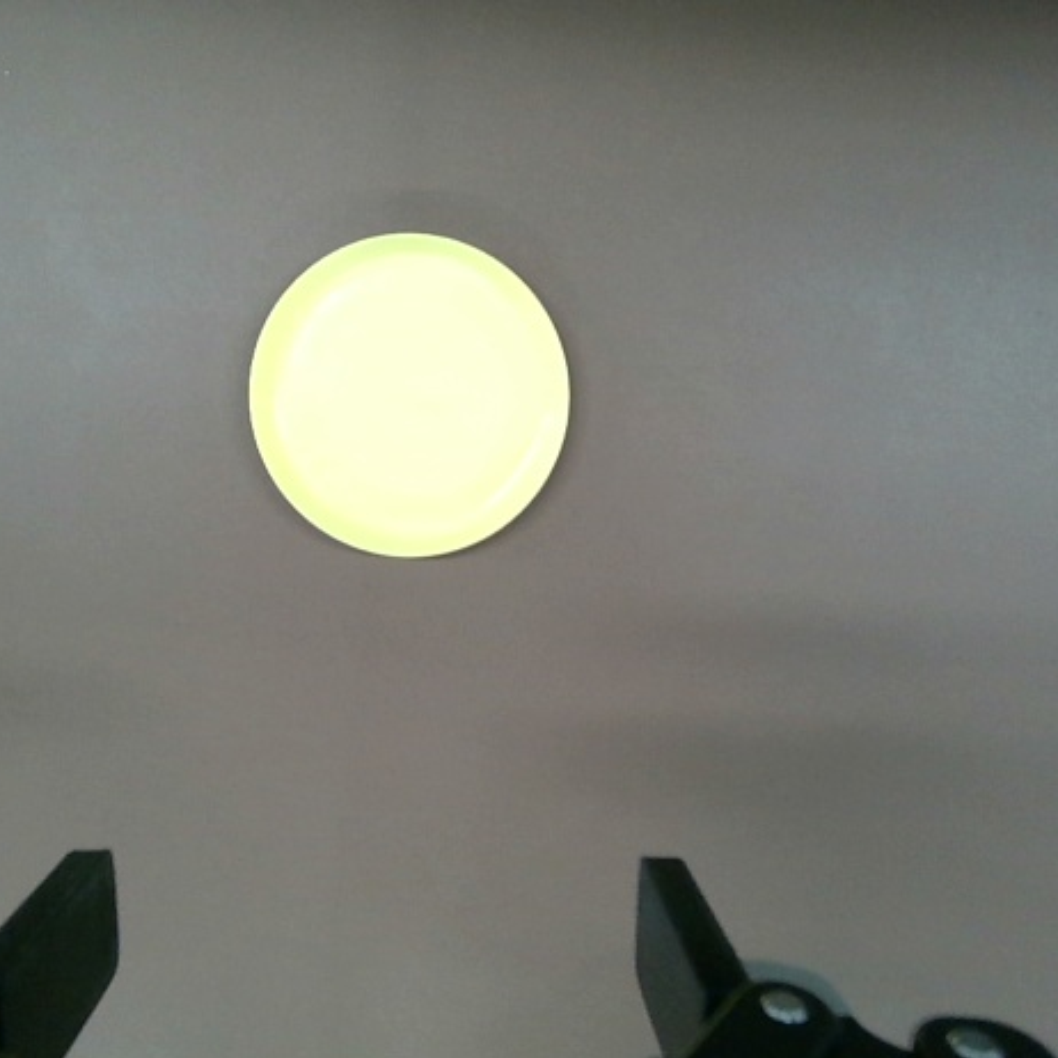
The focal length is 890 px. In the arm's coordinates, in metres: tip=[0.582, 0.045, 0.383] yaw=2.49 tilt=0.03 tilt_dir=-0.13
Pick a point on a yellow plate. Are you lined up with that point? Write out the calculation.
Yellow plate: at (411, 395)
Spot straight below the gripper: (440, 566)
Offset right in the image ≈ -0.017 m
Offset up in the image ≈ 0.104 m
Image right, in the arm's axes = (cos(yaw), sin(yaw)) = (cos(2.49), sin(2.49)) = (-0.795, 0.606)
Image up, in the arm's axes = (-sin(yaw), cos(yaw)) = (-0.606, -0.795)
Move = offset right * image right + offset up * image up = -0.017 * (-0.795, 0.606) + 0.104 * (-0.606, -0.795) = (-0.050, -0.093) m
New position = tip + move = (0.582, 0.045) + (-0.050, -0.093) = (0.532, -0.048) m
Length of the move = sqrt((-0.050)^2 + (-0.093)^2) = 0.106 m
Lined up (within 0.02 m)? 0.106 >= 0.02, so no
